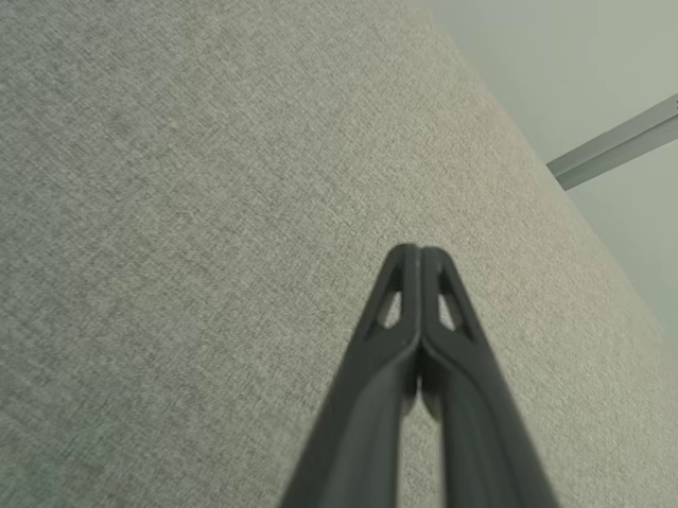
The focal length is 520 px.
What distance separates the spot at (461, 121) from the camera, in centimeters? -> 34.3
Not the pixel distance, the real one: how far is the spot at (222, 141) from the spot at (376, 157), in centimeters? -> 8.5
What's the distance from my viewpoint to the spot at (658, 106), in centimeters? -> 66.8
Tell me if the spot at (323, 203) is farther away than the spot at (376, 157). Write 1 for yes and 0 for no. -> 0
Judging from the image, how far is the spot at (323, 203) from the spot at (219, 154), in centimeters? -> 4.7
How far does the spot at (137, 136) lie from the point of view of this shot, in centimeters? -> 17.9
